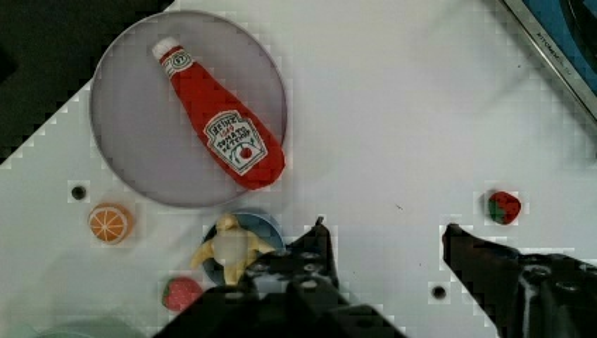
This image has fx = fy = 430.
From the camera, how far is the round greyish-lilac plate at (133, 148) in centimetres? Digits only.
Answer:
53.7
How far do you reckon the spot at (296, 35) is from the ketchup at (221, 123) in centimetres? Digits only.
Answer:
15.6
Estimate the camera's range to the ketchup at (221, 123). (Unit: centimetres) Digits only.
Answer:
47.0
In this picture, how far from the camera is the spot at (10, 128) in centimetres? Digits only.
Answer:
119.3
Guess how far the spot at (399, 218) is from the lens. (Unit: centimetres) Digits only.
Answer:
54.7
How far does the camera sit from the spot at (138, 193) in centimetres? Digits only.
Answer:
53.5
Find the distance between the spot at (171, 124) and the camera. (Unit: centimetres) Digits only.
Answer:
53.7
